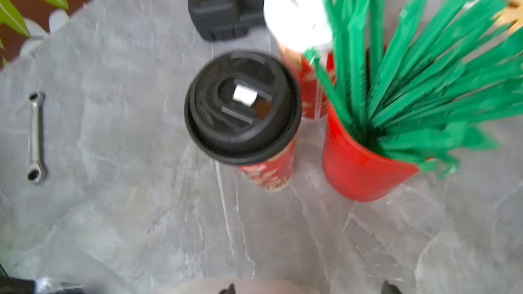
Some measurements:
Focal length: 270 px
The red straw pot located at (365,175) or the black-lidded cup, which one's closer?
the black-lidded cup
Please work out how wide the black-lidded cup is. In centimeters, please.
8.3 cm
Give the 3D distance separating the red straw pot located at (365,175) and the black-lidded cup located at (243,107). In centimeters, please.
12.5 cm
